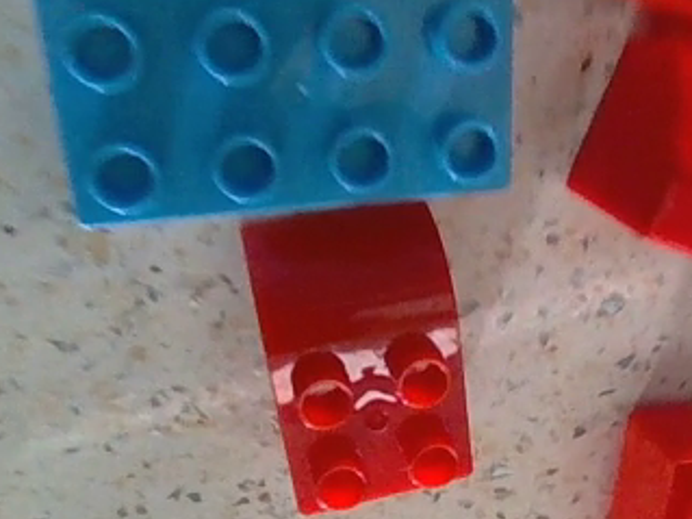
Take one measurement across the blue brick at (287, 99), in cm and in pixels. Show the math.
Real size ≈ 6.2 cm
Endpoints: (55, 105), (510, 95)
Apparent size = √((510 − 55)² + (105 − 95)²) = 455 px
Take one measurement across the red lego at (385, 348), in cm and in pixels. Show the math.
Real size ≈ 3.1 cm
Endpoints: (269, 371), (458, 334)
Apparent size = √((458 − 269)² + (371 − 334)²) = 193 px
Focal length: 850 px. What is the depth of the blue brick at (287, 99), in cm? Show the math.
Depth = focal length × real size / apparent size = 850 × 6.2 / 455 = 11.6 cm
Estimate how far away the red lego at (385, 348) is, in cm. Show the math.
Depth = focal length × real size / apparent size = 850 × 3.1 / 193 = 13.7 cm
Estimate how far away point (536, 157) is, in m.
0.152
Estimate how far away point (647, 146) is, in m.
0.134
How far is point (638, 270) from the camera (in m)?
0.167
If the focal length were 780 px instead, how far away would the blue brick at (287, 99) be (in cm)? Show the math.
Depth = focal length × real size / apparent size = 780 × 6.2 / 455 = 10.6 cm
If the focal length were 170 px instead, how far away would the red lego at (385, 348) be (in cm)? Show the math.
Depth = focal length × real size / apparent size = 170 × 3.1 / 193 = 2.7 cm
